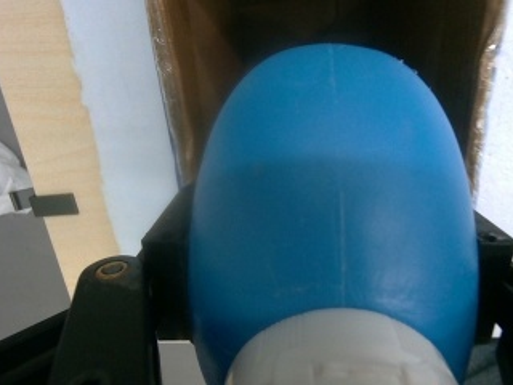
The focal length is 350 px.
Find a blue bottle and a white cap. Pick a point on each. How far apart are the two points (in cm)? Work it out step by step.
Blue bottle: at (332, 199), depth ≈ 6.5 cm
White cap: at (337, 353), depth ≈ 5.1 cm
Gap across the image ≈ 2.3 cm
Depth gap = 6.5 − 5.1 = 1.4 cm
Distance = √(gap across the image² + depth gap²) = √(2.3² + 1.4²) = 2.7 cm
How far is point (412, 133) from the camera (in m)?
0.07
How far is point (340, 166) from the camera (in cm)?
6.7
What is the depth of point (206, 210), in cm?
7.3
